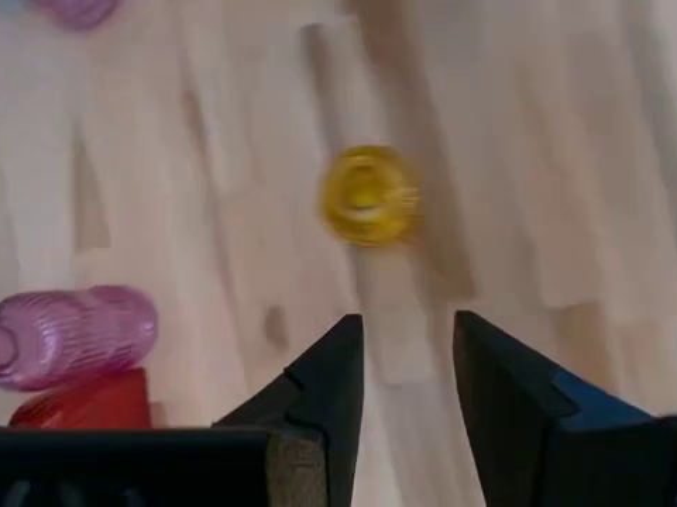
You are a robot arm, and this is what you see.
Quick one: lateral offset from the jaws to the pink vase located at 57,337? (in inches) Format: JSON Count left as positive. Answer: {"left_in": 7.5}
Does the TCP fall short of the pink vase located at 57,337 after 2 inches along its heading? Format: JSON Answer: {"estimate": true}
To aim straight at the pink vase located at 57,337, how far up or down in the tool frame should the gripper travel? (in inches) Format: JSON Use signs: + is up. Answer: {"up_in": -3.2}
